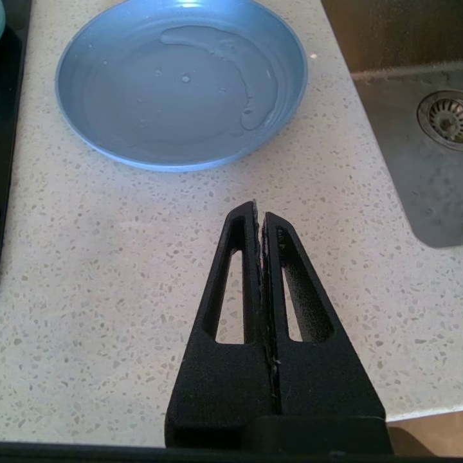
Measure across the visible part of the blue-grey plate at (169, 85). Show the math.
Real span ≈ 20.1 cm
Edge pixels: (56, 85), (305, 85)
Span in the image = 305 − 56 = 249 px
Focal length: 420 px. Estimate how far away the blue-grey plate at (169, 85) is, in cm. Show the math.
Distance = focal length × real span / span in the image = 420 × 20.1 / 249 = 33.9 cm
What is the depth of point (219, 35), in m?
0.395
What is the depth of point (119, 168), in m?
0.335
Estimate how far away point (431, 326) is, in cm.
26.9
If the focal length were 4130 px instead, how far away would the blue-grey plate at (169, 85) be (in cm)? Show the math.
Distance = focal length × real span / span in the image = 4130 × 20.1 / 249 = 333.4 cm
